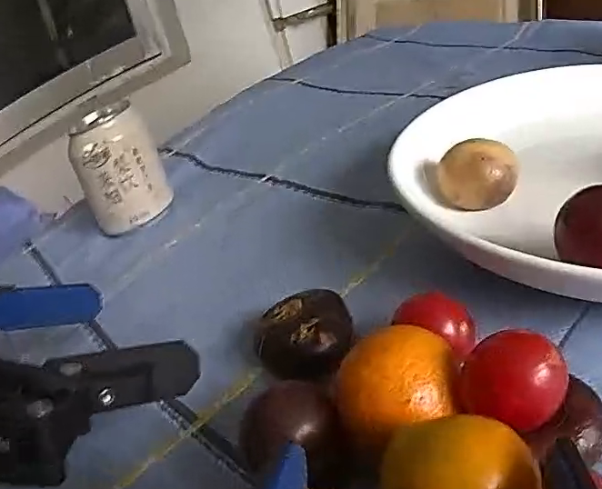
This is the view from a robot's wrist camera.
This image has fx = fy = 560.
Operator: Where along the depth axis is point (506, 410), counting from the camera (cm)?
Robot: About 13.8cm from the camera.
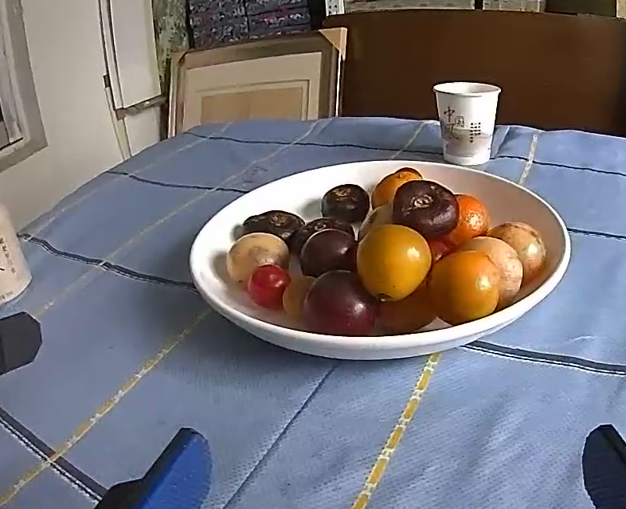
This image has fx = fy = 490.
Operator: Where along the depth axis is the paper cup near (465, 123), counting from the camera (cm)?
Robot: About 49.7cm from the camera.
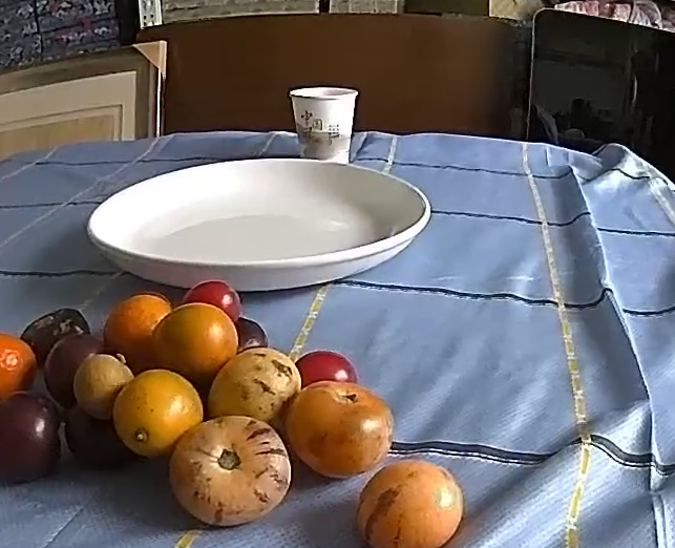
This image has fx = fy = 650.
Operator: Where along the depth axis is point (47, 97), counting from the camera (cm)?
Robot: About 154.7cm from the camera.
